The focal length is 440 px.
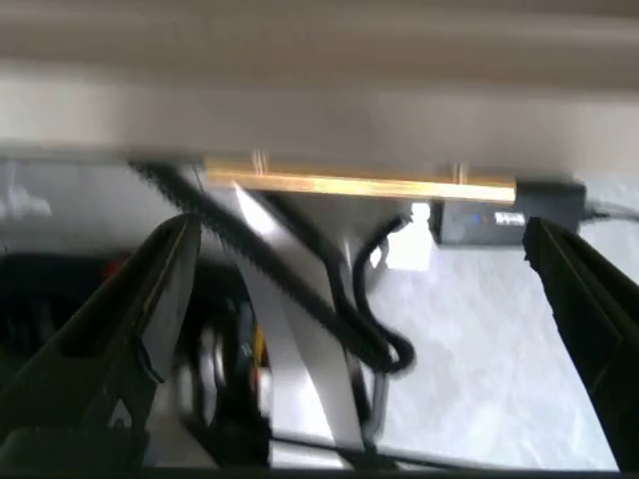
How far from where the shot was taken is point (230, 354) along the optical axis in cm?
60.1

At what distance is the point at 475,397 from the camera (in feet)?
2.65

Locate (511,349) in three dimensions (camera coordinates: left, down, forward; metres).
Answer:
(-0.341, 0.195, 0.757)

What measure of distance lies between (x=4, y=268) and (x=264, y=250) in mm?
286

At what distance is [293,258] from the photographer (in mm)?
448

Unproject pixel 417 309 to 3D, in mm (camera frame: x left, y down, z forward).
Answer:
(-167, 120, 739)

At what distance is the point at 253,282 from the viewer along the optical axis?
0.45 metres

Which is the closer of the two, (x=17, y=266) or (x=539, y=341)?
(x=17, y=266)

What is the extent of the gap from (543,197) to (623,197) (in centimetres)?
14.8

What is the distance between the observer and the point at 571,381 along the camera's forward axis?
77.4 cm

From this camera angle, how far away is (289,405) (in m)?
0.51

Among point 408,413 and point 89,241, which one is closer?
point 89,241

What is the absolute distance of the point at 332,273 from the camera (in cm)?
46.8

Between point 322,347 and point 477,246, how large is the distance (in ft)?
1.02

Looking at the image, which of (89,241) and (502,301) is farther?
(502,301)

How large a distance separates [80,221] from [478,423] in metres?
0.78

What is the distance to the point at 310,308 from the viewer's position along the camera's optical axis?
46.2 cm

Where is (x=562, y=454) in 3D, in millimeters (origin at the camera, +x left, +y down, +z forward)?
(-492, 436, 856)

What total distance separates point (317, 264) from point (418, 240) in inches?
10.92

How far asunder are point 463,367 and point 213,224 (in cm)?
57.3

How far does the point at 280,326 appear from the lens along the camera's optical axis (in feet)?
1.54
